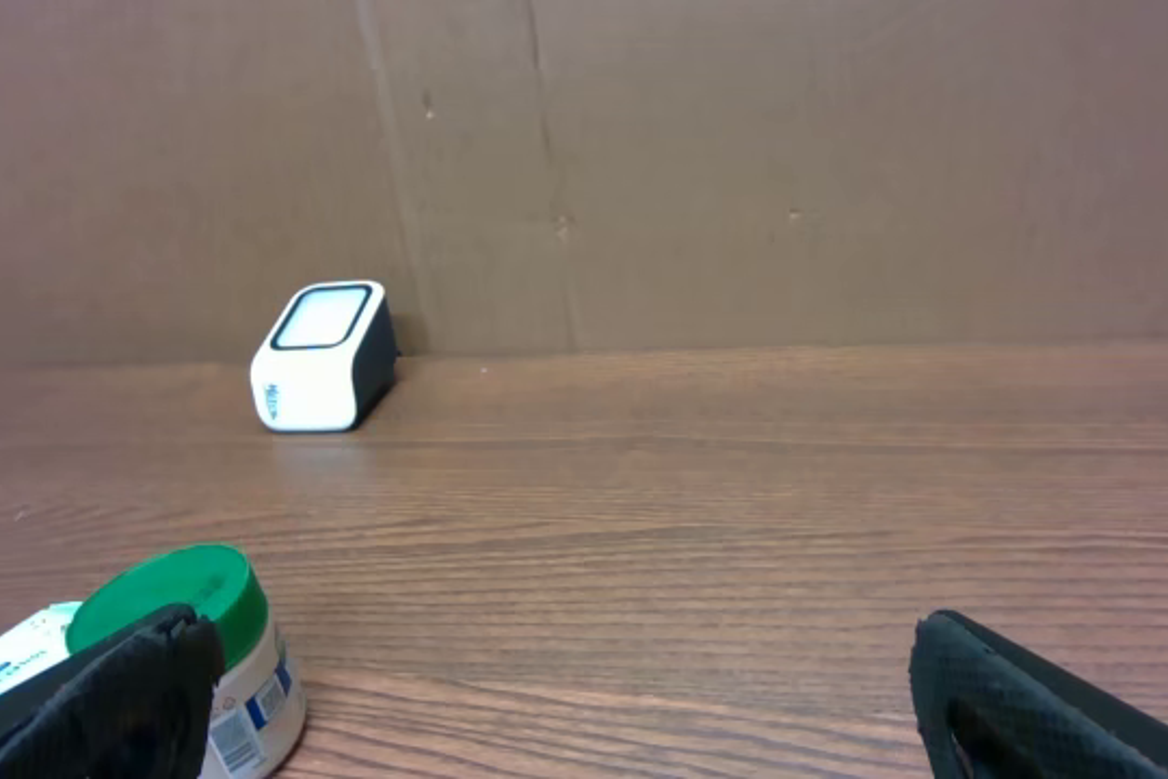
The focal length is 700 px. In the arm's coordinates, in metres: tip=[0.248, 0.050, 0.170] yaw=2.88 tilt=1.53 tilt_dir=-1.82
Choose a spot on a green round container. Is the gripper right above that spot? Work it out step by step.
Green round container: pixel (202, 574)
Where the gripper would land: below the picture
Error right in the picture ≈ -0.164 m
Error up in the picture ≈ 0.144 m
Picture right, in the arm's axes = (cos(yaw), sin(yaw)) = (cos(2.88), sin(2.88)) = (-0.966, 0.259)
Picture up, in the arm's axes = (-sin(yaw), cos(yaw)) = (-0.259, -0.966)
Move = error right × picture right + error up × picture up = -0.164 × (-0.966, 0.259) + 0.144 × (-0.259, -0.966) = (0.121, -0.182) m
Goal = tip + move = (0.248, 0.050) + (0.121, -0.182) = (0.369, -0.132) m
Distance to move = √(0.121² + (-0.182)²) = 0.219 m
Lined up (within 0.02 m)? 0.219 ≥ 0.02, so no
